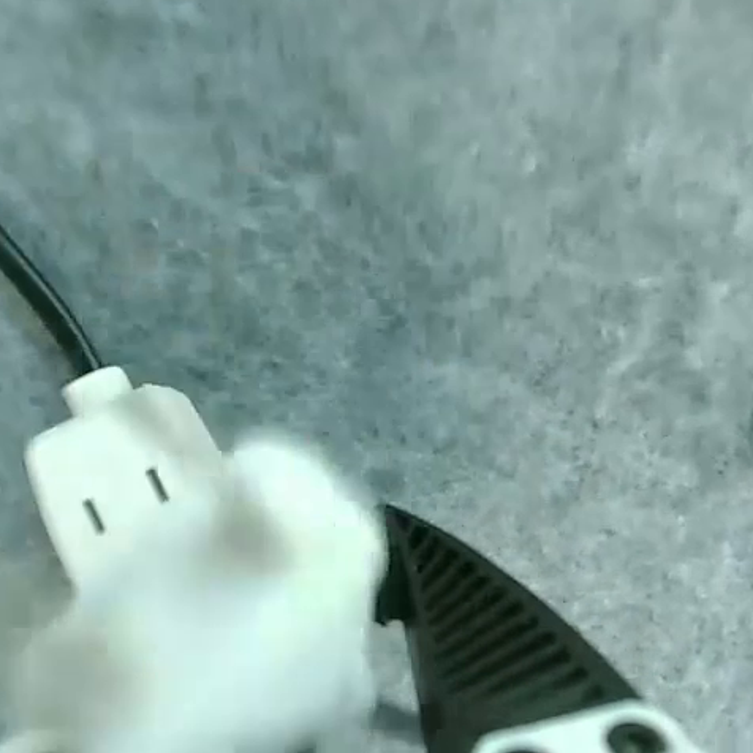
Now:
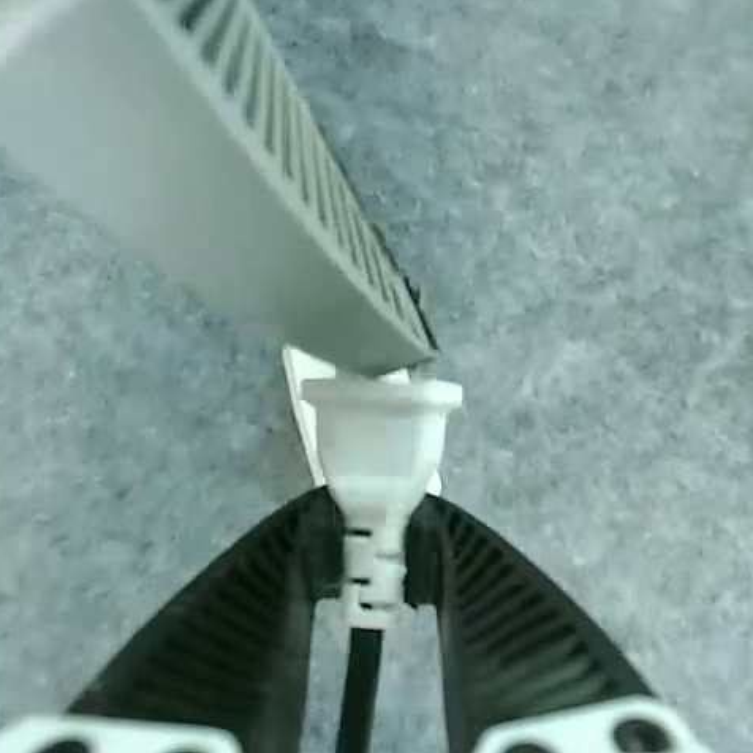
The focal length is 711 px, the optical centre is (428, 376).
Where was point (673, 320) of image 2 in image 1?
[563, 316]
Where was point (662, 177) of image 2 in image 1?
[518, 135]
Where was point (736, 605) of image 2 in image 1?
[709, 675]
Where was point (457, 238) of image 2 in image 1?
[264, 258]
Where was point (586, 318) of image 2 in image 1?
[450, 334]
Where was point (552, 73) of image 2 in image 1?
[354, 25]
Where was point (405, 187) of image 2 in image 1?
[185, 202]
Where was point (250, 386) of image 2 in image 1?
[14, 503]
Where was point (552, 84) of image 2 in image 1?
[357, 39]
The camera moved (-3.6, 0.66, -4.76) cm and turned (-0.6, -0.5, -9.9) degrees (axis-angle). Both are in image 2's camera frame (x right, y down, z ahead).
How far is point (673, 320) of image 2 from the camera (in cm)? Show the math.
Same point in image 1: (563, 316)
Lens distortion: small
Without the rotation = (563, 316) rotated by (0.6, 0.5, 9.9) degrees = (578, 333)
Shift in x = 578 - 673 = -95 px
Pixels from centre = 578 - 428 = 150 px
Depth = (focal length · move right - pixels from centre · move ahead) / shift = (711 · (-3.6) - 150 · (-4.76)) / (-95) = (-2559.6 - (-714)) / (-95) = -1845.6 / (-95) = 19.4 cm
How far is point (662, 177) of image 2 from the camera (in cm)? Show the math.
Same point in image 1: (518, 135)
Lens distortion: small
Without the rotation = (518, 135) rotated by (0.6, 0.5, 9.9) degrees = (566, 146)
Shift in x = 566 - 662 = -96 px
Pixels from centre = 566 - 428 = 138 px
Depth = (focal length · move right - pixels from centre · move ahead) / shift = (711 · (-3.6) - 138 · (-4.76)) / (-96) = (-2559.6 - (-656.88)) / (-96) = -1902.72 / (-96) = 19.8 cm
